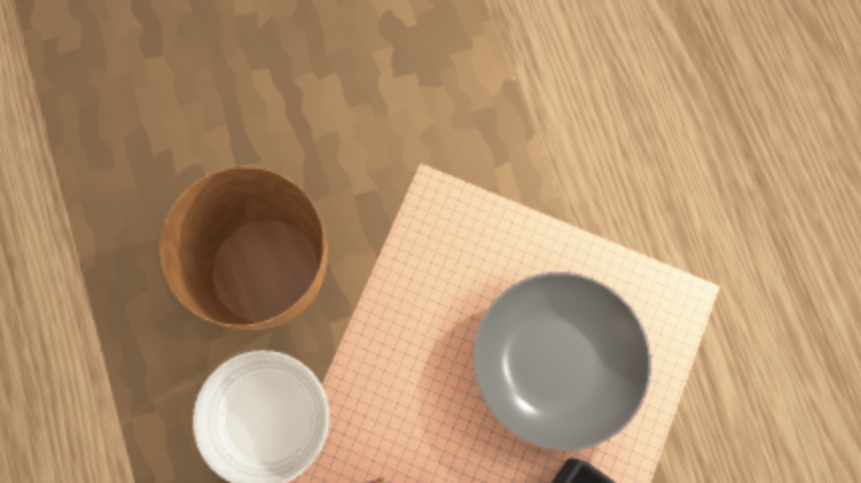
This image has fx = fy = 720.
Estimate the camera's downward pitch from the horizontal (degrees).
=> 76°
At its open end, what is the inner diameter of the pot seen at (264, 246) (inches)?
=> 5.5 inches
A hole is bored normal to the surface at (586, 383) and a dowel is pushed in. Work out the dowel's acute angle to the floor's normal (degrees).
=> 2°
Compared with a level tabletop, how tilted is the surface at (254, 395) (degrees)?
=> 0°
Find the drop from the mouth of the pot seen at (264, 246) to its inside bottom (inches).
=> 4.5 inches
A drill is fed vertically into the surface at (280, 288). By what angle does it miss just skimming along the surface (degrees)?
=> 90°
